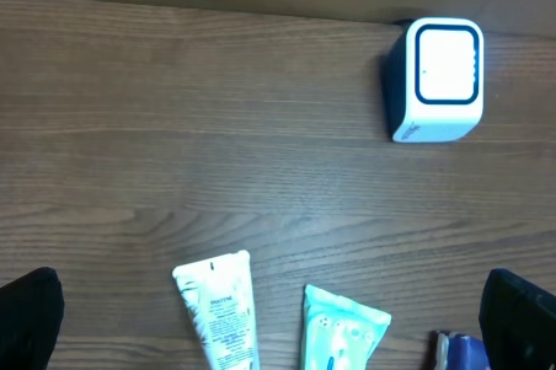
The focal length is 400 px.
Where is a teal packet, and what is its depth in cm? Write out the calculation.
Pixel: (346, 326)
Edges: (304, 327), (385, 330)
Span in pixels = sqrt((385 - 304)**2 + (330 - 327)**2) = 81 px
Physical span ~ 8.2 cm
Distance from the camera = focal length * physical span / span in pixels = 400 * 8.2 / 81 = 40.5 cm
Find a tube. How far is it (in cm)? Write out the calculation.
Pixel: (212, 279)
Edges: (190, 316), (254, 309)
Span in pixels = sqrt((254 - 190)**2 + (316 - 309)**2) = 64 px
Physical span ~ 6.0 cm
Distance from the camera = focal length * physical span / span in pixels = 400 * 6.0 / 64 = 37.5 cm
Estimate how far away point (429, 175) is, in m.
0.472
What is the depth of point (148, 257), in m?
0.407
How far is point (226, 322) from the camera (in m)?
0.365
